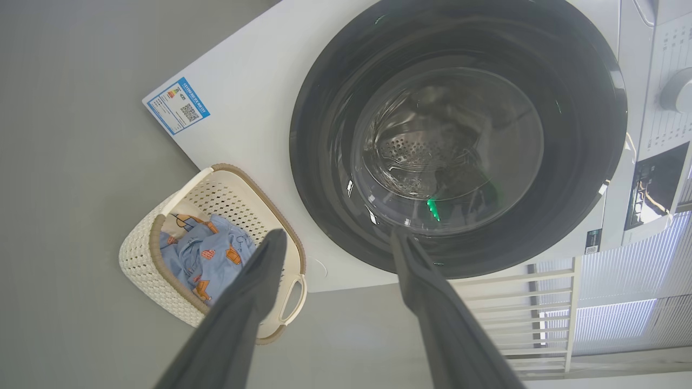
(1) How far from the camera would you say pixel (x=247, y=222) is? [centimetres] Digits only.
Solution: 53.4
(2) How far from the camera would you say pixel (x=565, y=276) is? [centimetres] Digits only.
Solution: 153.8
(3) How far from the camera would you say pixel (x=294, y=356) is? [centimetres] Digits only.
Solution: 65.2
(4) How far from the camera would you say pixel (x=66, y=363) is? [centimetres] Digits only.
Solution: 29.9
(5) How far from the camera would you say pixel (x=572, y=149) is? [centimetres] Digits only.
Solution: 35.9
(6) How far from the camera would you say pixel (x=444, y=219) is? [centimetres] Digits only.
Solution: 50.9
